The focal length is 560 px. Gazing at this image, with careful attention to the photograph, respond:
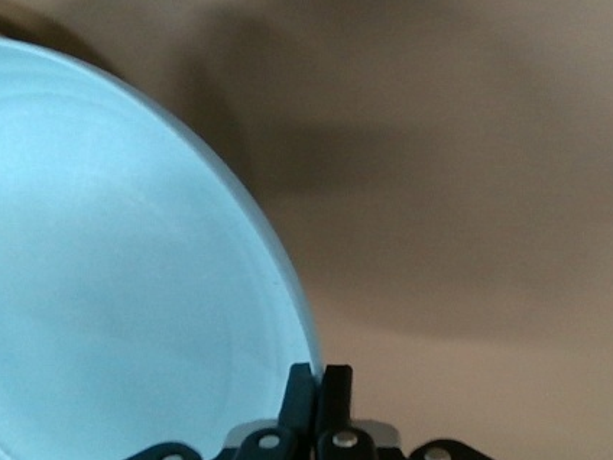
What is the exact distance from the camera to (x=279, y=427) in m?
0.127

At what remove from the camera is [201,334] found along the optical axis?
7.48 inches

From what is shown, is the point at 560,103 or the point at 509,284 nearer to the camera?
the point at 560,103

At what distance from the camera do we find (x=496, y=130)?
233 millimetres

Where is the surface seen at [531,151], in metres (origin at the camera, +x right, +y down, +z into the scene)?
(0.098, -0.034, 0.233)

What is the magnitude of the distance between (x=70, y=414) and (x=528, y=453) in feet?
0.923

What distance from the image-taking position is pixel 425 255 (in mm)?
290

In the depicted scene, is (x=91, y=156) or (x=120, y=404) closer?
(x=91, y=156)

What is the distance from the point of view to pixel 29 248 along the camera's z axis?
8.08 inches

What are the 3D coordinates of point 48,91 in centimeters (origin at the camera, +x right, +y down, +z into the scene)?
(-7.7, -4.2, 17.1)

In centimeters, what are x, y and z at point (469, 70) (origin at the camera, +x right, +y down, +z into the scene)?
(6.7, -6.6, 22.1)

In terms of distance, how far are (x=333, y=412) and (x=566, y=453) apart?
28.4cm

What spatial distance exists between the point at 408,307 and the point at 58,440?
0.180 meters

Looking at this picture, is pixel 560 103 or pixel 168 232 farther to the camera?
pixel 560 103

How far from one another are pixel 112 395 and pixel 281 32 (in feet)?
0.523

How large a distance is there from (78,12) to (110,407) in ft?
0.589

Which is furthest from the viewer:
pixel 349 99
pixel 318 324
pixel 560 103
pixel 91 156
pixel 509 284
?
pixel 318 324

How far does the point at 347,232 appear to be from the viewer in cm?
29.7

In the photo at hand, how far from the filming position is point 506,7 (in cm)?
20.1

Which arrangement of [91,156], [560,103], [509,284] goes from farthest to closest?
[509,284] → [560,103] → [91,156]

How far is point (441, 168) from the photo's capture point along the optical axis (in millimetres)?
254

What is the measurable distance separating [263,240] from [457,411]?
0.855ft

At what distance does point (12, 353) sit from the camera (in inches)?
8.93
